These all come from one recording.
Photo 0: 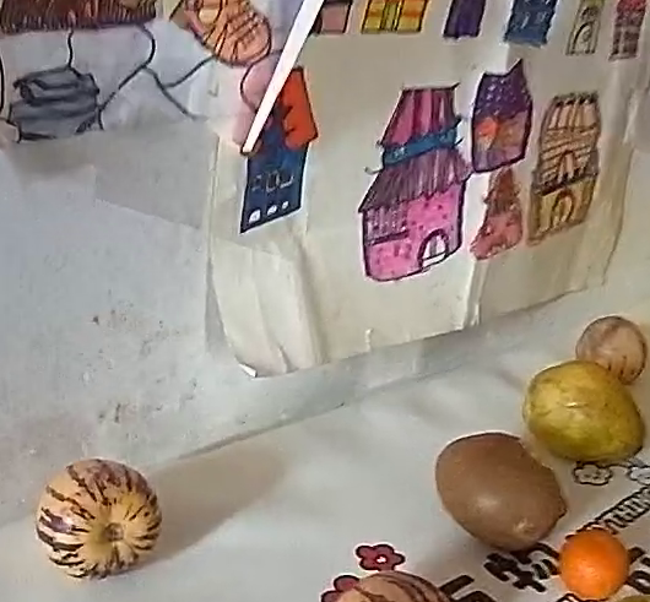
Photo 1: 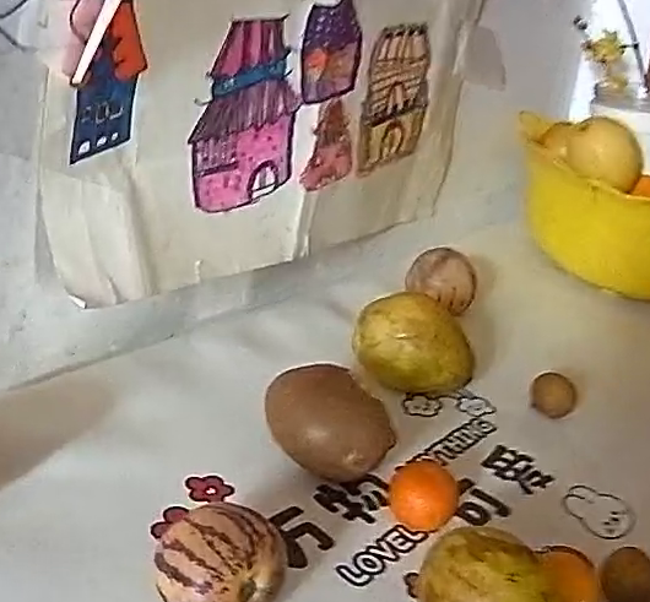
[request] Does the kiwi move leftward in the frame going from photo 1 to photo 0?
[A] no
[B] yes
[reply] A
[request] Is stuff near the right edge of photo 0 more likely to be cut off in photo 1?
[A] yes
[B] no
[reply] B
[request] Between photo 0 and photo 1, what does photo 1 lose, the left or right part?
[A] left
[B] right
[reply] A
